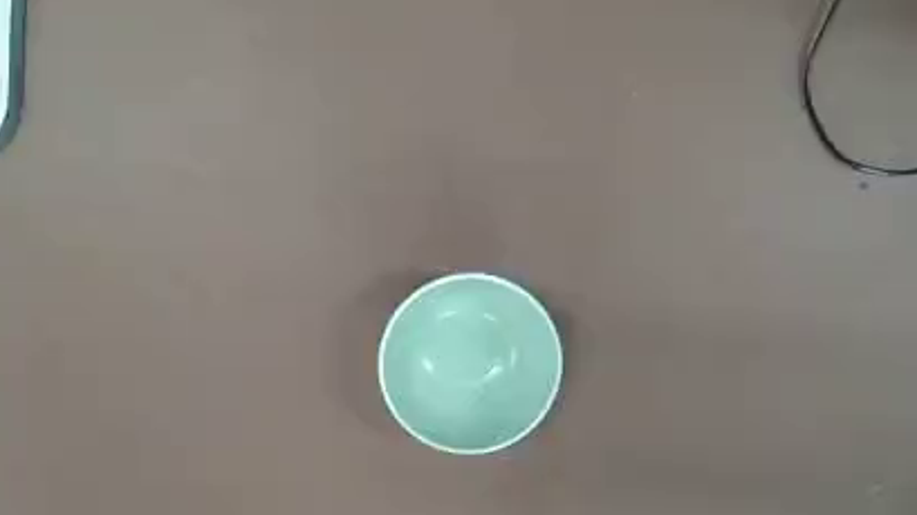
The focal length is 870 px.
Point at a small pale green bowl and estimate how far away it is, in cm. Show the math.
Pixel: (471, 357)
Edge pixels: (380, 363), (561, 363)
Size in pixels = 561 - 380 = 181 px
Real size ~ 12.1 cm
Distance from the camera = focal length * real size / size in pixels = 870 * 12.1 / 181 = 58.2 cm
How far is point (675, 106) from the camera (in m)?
0.591
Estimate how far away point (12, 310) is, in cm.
61.8
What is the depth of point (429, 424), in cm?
59.9
